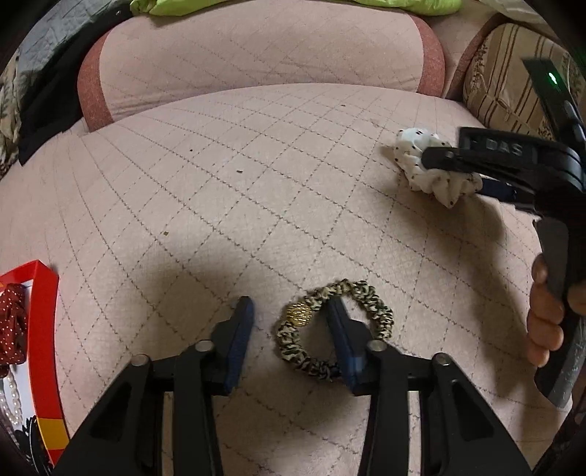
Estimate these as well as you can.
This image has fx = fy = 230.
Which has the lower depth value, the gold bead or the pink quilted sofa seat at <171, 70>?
gold bead

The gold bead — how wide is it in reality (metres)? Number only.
0.014

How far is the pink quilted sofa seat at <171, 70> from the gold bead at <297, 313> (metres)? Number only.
0.408

